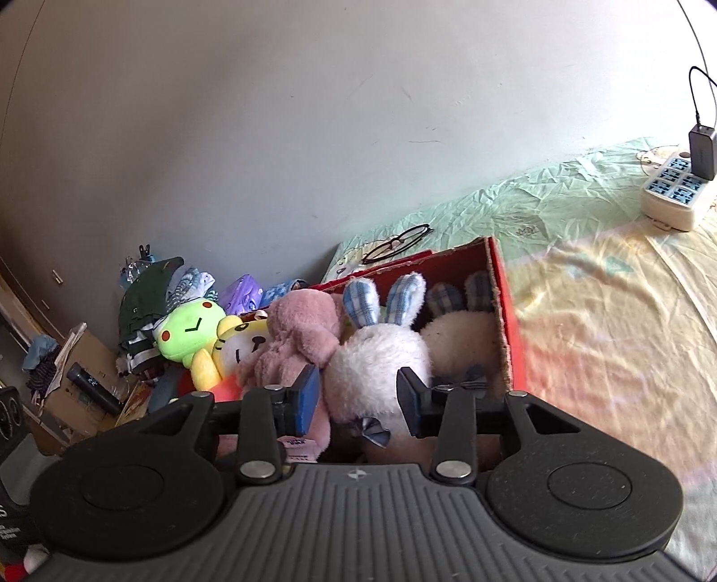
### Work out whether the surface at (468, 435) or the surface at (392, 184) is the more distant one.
the surface at (392, 184)

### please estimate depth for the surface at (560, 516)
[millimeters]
40 mm

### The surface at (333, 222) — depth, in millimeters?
719 mm

